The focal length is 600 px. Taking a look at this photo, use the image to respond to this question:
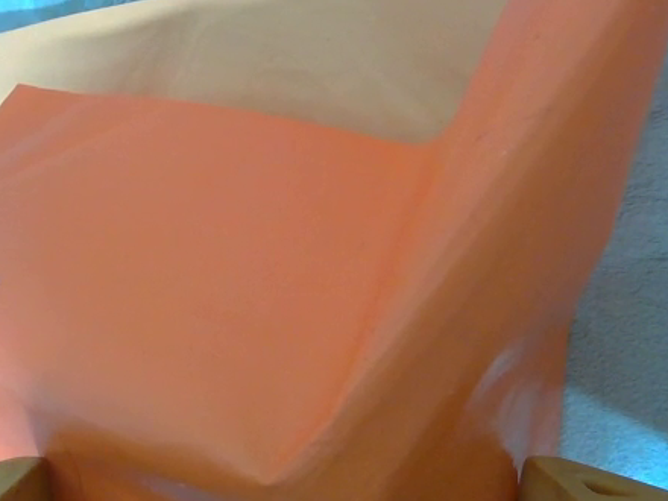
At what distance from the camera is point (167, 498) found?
0.245ft

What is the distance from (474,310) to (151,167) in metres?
0.067

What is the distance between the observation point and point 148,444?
0.075 m

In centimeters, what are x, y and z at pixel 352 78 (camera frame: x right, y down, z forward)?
(0.4, -3.5, 12.2)

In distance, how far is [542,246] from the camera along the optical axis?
0.278 feet

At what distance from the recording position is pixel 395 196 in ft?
0.301

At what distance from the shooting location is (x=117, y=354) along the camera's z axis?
8.5 cm

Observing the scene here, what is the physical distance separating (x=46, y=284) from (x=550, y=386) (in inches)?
3.52

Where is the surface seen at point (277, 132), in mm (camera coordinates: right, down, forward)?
(-11, -21, 109)

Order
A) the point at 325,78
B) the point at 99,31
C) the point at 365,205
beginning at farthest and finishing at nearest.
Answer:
1. the point at 99,31
2. the point at 325,78
3. the point at 365,205

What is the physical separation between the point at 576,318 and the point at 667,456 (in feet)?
0.088

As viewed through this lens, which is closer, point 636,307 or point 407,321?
point 407,321

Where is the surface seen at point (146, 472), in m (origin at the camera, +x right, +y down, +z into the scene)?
(-0.025, 0.029, 0.076)

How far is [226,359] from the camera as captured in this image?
0.079 m

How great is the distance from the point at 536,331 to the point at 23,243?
92mm

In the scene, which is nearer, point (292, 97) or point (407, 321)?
point (407, 321)

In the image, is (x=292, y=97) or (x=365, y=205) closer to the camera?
(x=365, y=205)

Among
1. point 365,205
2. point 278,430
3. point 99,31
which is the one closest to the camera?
point 278,430

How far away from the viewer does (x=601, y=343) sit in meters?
0.106

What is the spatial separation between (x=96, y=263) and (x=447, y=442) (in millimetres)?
63

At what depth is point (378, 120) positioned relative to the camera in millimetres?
121

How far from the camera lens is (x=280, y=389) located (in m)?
0.075

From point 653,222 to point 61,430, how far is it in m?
0.096
